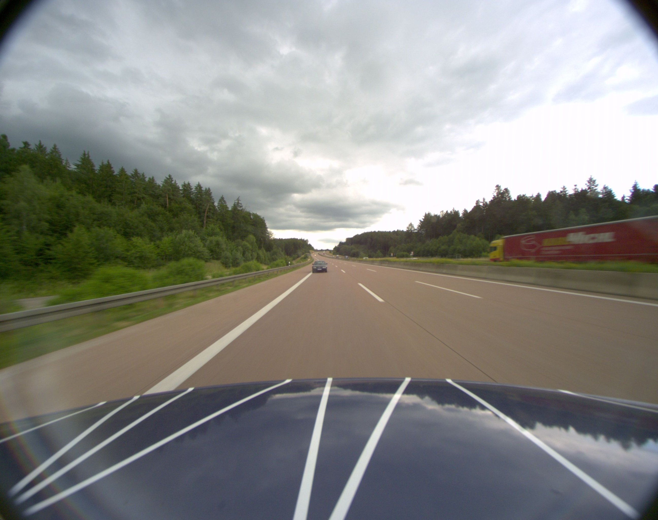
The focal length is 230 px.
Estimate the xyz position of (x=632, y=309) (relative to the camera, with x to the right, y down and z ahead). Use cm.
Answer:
(847, 131, 647)

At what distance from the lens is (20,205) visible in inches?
1163

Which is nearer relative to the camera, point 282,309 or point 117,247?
point 282,309

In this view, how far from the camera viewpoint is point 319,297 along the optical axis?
10.1 metres

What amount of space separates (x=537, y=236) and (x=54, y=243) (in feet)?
197

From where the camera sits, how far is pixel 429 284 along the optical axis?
13.2 metres

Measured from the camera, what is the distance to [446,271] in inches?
780

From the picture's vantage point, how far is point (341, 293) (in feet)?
35.5

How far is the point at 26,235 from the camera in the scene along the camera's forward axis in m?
30.9

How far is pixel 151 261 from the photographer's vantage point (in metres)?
40.9

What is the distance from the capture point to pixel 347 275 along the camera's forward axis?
2180cm

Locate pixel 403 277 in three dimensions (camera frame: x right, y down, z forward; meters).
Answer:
(5.64, 1.18, 17.74)

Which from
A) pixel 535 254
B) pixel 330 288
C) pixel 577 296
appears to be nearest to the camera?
pixel 577 296

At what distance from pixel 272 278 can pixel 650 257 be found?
27.1 m

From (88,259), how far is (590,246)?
53914mm

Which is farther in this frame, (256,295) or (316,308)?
(256,295)

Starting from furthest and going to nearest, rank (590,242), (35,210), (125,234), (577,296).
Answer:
1. (125,234)
2. (35,210)
3. (590,242)
4. (577,296)

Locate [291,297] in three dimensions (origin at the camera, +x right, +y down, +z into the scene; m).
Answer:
(-1.69, 1.55, 10.13)

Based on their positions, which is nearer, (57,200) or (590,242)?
(590,242)

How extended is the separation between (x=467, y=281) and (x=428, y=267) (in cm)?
935

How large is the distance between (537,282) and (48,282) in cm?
4499

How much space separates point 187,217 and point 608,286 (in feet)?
308

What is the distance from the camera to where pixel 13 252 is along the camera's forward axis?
2515 centimetres
